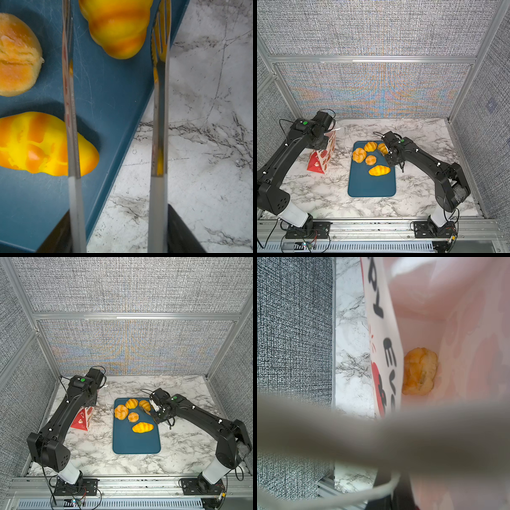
Question: Relative to my fingertips, how far to the side is the round bun at (2, 54)?
Answer: left 10.0 cm

Question: Does pointing the jaws straight at the round bun at (2, 54) require an upward or a downward shift in the gripper camera image?
Answer: up

